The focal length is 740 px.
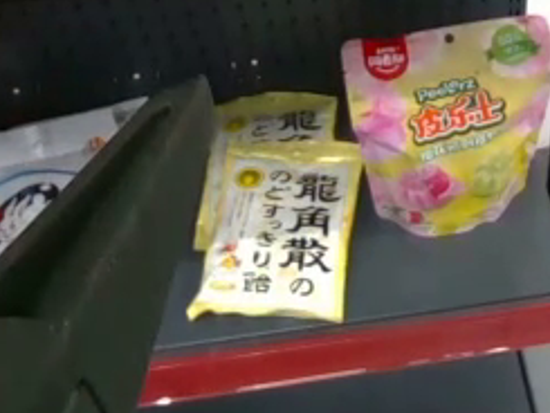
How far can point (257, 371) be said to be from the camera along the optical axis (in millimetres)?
675

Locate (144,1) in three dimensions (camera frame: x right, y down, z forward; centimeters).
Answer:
(-12.0, -19.9, 74.6)

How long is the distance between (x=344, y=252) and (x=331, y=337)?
0.076 metres

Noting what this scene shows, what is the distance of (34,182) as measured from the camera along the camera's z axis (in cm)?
74.8

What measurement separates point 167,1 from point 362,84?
0.260m

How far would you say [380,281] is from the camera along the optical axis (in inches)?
26.41

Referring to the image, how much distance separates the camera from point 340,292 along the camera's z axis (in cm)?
65.3

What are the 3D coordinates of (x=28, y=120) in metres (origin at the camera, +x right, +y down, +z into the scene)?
(-0.256, -0.095, 0.872)

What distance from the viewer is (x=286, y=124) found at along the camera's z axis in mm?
782

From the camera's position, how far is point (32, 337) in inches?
3.40

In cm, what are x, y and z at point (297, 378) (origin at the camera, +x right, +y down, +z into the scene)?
(2.6, 14.9, 67.5)

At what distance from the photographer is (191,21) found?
2.503 feet

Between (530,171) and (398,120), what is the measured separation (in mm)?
200

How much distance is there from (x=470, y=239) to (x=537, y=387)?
55.6 centimetres

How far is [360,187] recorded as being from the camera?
2.431ft

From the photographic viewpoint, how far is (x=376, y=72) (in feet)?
1.877
